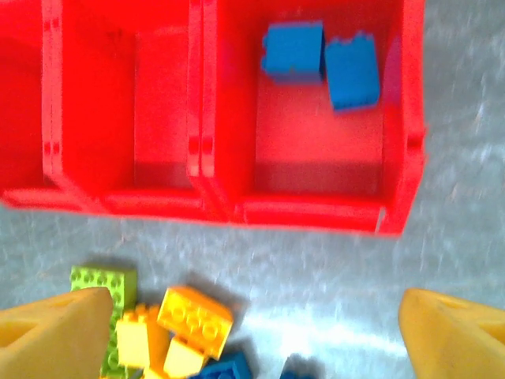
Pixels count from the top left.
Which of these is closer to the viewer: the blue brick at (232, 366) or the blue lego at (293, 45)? Closer: the blue lego
